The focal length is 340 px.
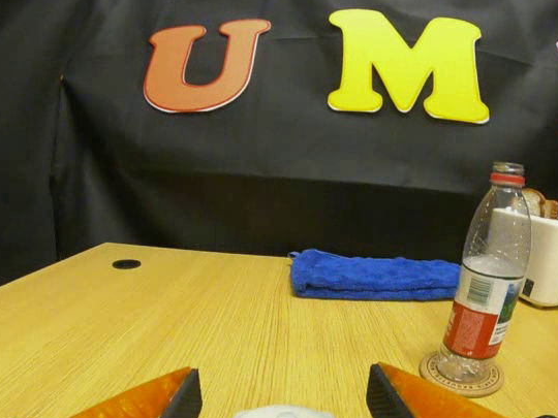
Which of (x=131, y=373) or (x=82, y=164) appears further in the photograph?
(x=82, y=164)

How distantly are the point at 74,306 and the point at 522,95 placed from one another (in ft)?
3.239

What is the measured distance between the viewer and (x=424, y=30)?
62.4 cm

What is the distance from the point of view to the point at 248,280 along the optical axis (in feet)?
1.767

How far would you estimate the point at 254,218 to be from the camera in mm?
700

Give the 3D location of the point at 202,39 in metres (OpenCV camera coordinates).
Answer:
(-0.196, -0.497, 0.727)

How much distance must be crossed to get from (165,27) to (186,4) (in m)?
0.099

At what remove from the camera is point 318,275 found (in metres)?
0.494

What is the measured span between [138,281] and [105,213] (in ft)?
1.276

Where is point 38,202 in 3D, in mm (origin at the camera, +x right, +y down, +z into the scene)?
(-639, -39, 712)

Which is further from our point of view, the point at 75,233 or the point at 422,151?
the point at 75,233

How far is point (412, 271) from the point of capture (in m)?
0.516

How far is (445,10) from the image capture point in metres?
0.614

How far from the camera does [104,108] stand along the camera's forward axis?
742 millimetres

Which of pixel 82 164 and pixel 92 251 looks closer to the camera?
pixel 92 251

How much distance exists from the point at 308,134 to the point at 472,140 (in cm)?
35.8

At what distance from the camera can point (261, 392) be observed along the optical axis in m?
0.235
